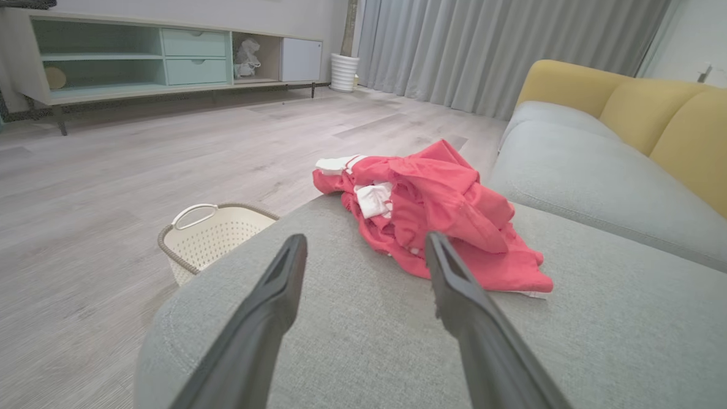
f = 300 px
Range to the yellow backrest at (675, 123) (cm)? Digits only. 120.3
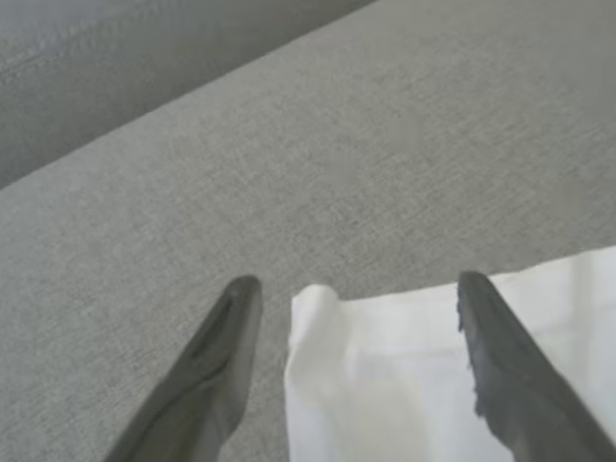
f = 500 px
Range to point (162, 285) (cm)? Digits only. 16.2
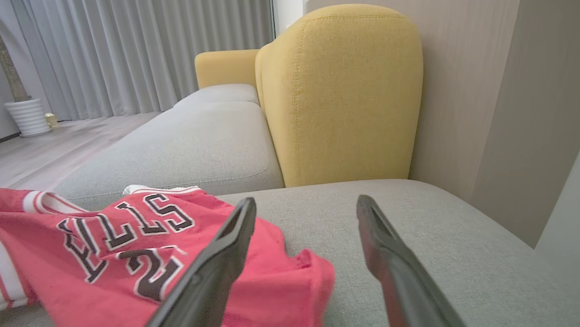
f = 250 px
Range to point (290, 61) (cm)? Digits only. 51.0
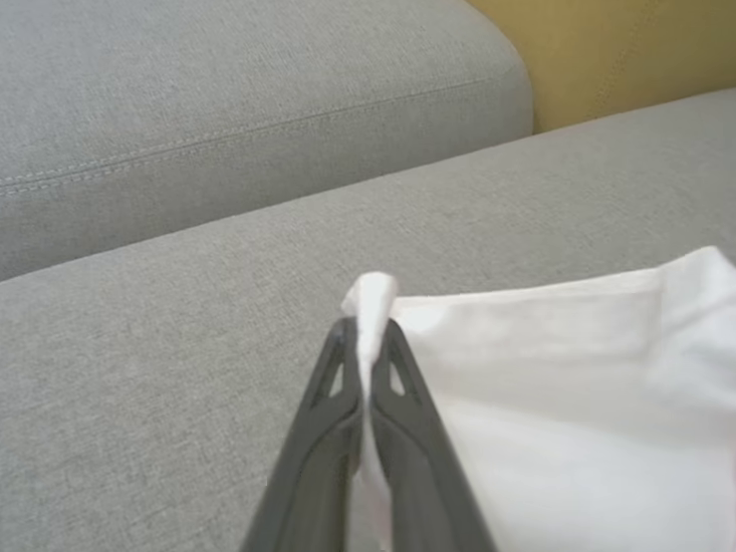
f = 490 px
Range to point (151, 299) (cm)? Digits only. 21.4
